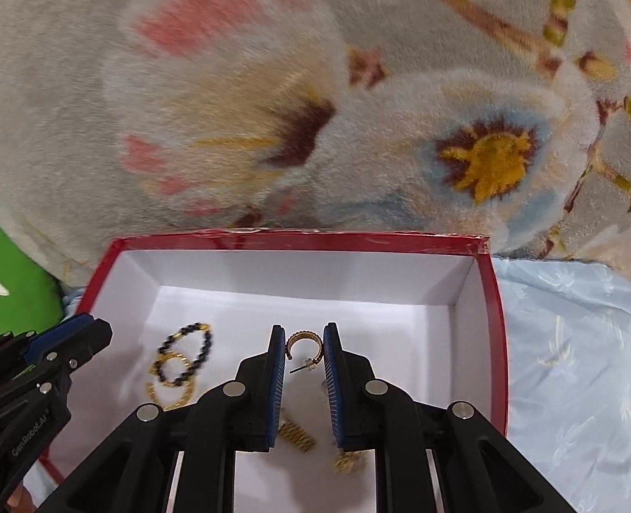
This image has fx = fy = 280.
Find the depth of pixel (351, 30). Give it in centimetres. -> 10.1 centimeters.
From where this photo was taken, how far away is pixel (507, 81)? Give it in centimetres. -> 10.1 centimeters.
Tell which is farther away: pixel (524, 232) or pixel (152, 271). -> Pixel (152, 271).
